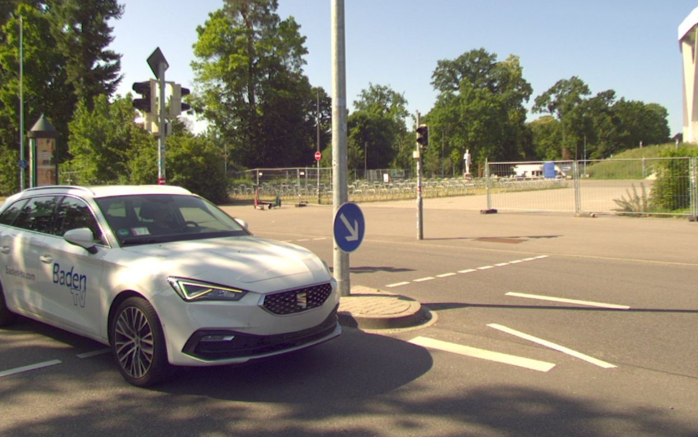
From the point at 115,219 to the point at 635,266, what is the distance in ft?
30.9

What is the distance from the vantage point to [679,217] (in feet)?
66.8

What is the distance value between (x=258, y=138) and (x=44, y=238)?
58902mm

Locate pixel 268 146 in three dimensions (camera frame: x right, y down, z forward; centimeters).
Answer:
(-861, -750, 6045)

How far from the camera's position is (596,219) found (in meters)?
20.1

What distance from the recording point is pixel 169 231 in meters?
5.41

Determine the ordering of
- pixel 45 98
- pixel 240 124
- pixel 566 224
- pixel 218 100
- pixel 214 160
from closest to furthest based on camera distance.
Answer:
pixel 566 224 → pixel 214 160 → pixel 45 98 → pixel 218 100 → pixel 240 124

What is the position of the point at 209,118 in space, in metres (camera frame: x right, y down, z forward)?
(-15.74, -10.85, 63.08)

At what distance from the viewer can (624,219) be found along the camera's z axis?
20278 mm

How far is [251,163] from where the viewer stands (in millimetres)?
59523

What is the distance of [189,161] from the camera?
105ft

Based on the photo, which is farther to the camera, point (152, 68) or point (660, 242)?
point (660, 242)

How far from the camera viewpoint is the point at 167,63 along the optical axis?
990cm

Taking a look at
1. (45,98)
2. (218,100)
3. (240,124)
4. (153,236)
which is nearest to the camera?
(153,236)

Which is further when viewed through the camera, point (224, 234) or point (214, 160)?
point (214, 160)

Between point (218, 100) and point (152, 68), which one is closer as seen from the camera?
point (152, 68)

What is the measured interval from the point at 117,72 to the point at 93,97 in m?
3.21

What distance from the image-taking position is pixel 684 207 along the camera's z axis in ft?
74.6

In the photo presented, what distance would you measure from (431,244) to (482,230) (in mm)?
3393

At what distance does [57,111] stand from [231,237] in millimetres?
50244

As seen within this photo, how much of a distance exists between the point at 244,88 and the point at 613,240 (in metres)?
54.7

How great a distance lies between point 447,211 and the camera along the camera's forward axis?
25286mm

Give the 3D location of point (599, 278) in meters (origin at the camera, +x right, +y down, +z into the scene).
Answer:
(3.88, 0.88, 9.45)
